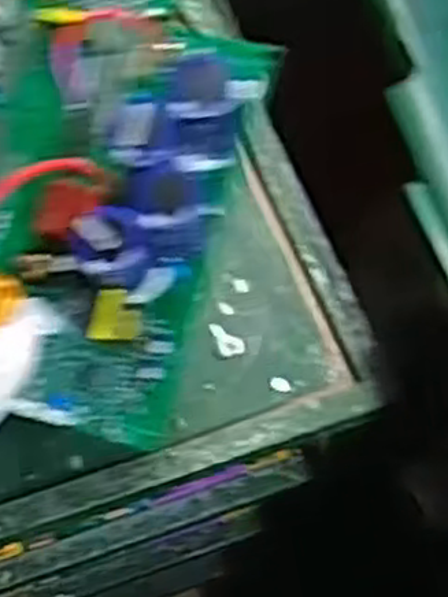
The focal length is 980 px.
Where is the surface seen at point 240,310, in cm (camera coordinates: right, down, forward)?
(1.0, 0.8, 64.1)

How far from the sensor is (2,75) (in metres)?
0.486

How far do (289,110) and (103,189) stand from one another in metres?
0.479

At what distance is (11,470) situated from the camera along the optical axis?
1.897 feet

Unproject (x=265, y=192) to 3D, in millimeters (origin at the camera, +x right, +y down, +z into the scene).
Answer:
(26, -67, 664)

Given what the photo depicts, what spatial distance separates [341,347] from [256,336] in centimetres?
5.3

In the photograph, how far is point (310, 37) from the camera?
0.872 m

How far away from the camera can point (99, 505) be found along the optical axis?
558 mm

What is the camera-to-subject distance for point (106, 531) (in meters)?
0.661

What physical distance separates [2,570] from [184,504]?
0.135 meters

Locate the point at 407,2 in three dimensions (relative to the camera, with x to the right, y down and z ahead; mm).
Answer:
(100, -161, 591)

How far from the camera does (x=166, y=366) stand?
452 millimetres

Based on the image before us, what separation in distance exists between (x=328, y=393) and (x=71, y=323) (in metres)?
0.219

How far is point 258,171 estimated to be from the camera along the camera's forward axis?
2.196 feet

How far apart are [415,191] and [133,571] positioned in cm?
40.2

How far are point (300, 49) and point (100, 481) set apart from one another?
472mm

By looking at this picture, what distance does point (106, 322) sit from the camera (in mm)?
437

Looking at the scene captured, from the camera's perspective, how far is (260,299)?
0.641m
